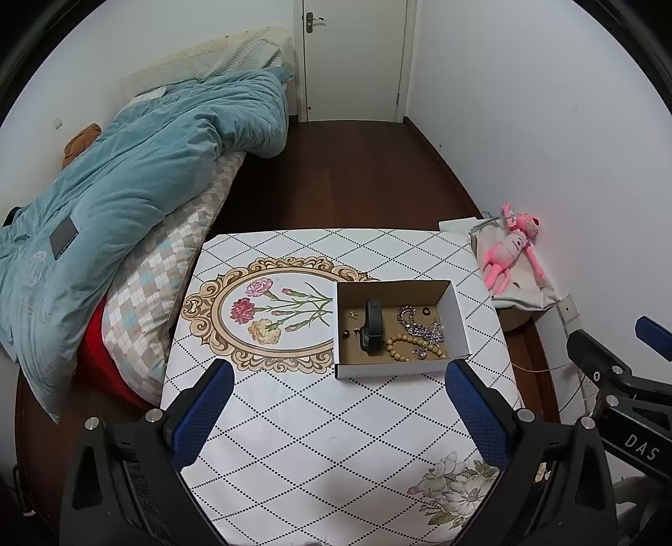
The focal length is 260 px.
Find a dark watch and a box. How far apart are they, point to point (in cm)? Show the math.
Dark watch: pixel (372, 329), depth ≈ 33.6 cm
Box: pixel (395, 370), depth ≈ 31.6 cm
Gap across the image ≈ 5.9 cm
Depth gap = 33.6 - 31.6 = 2.0 cm
Distance = √(gap across the image² + depth gap²) = √(5.9² + 2.0²) = 6.2 cm
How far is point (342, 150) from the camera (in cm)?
156.2
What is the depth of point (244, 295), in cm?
41.7
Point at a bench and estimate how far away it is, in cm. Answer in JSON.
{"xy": [294, 420], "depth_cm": 30.8}
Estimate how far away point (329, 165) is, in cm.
144.2
